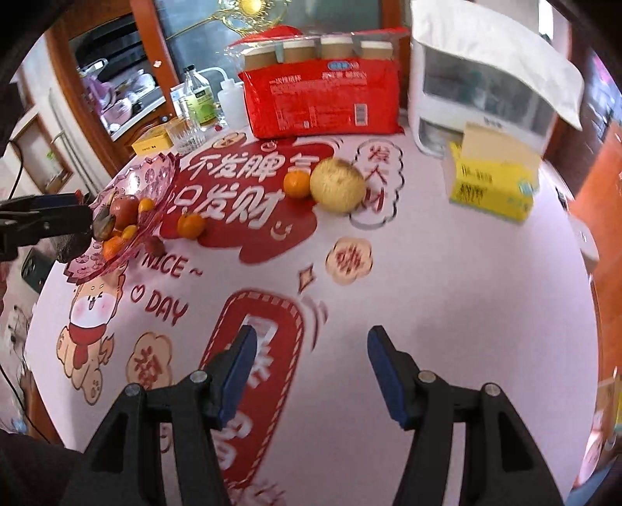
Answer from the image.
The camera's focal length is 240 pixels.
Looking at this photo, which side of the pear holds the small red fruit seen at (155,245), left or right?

left

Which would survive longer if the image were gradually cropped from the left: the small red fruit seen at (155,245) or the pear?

the pear

